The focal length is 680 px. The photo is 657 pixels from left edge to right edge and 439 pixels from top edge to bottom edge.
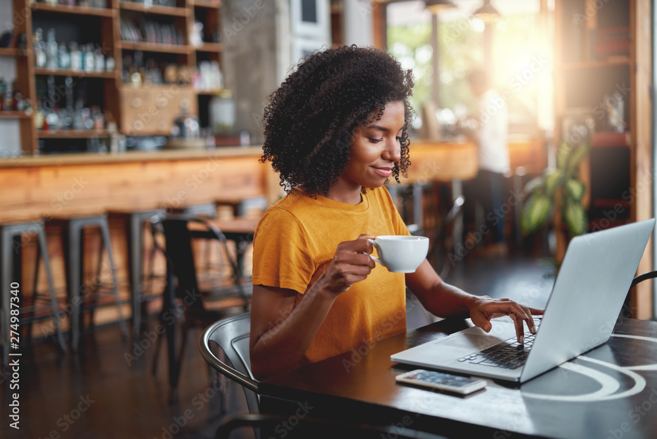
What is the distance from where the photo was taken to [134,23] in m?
6.90

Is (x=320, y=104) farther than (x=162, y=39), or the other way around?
(x=162, y=39)

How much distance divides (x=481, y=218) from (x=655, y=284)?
3.99 meters

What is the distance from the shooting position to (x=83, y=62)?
6344mm

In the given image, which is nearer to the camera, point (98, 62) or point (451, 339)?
point (451, 339)

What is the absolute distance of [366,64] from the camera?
140 centimetres

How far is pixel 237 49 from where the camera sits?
6820 mm

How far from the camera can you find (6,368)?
11.3 ft

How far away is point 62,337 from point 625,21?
155 inches

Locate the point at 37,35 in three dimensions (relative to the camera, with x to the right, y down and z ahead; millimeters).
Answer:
(-2583, -1629, 6020)

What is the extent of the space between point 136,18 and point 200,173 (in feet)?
9.32

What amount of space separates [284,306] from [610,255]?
57 centimetres

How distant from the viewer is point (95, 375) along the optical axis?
3.35m

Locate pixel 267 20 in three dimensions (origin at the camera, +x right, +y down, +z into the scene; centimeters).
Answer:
(-59, -193, 657)

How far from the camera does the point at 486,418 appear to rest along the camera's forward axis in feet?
2.77

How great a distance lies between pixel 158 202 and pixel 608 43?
3126mm

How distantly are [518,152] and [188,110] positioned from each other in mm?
4376

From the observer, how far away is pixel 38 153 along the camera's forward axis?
6168 millimetres

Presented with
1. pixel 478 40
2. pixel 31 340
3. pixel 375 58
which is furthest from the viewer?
pixel 478 40

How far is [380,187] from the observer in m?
1.58

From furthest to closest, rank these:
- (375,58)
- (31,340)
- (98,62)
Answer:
1. (98,62)
2. (31,340)
3. (375,58)

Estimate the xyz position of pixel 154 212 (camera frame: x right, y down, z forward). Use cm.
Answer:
(-110, -4, 429)

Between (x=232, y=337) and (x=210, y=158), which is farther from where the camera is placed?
(x=210, y=158)
